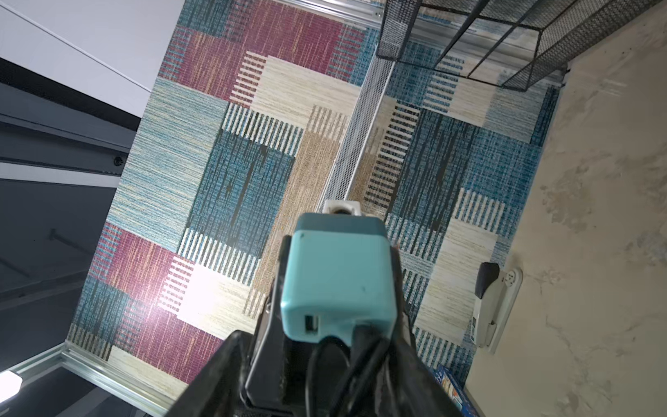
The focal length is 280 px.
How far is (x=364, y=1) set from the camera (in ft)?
2.101

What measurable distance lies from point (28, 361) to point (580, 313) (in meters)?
1.110

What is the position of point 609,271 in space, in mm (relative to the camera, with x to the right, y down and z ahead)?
(345, 73, 378)

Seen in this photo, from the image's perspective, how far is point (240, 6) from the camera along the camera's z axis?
0.689m

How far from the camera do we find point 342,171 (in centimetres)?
62.8

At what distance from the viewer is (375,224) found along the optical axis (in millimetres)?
111

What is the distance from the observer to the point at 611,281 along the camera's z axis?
37.3 centimetres

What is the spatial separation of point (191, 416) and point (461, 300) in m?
0.707

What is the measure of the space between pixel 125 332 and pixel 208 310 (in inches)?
9.30

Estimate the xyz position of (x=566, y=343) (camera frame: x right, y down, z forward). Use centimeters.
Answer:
(31.3, 16.9, 40.6)

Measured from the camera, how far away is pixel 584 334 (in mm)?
385

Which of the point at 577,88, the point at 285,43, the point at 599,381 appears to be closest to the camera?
the point at 599,381

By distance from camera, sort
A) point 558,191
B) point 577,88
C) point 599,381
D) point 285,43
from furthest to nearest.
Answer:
point 285,43
point 577,88
point 558,191
point 599,381

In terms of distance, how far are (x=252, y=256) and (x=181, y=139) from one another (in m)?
0.342

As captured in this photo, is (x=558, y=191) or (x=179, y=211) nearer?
(x=558, y=191)

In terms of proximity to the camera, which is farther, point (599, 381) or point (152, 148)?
point (152, 148)

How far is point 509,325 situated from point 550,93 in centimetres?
49.7

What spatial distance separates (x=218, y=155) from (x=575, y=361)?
0.746 metres

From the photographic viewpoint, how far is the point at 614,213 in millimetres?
396

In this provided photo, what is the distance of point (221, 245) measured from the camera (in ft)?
2.267

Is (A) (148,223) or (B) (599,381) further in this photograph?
(A) (148,223)

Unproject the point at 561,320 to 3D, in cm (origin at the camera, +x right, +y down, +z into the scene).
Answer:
(32.1, 14.7, 42.4)

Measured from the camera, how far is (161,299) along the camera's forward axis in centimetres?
69.7
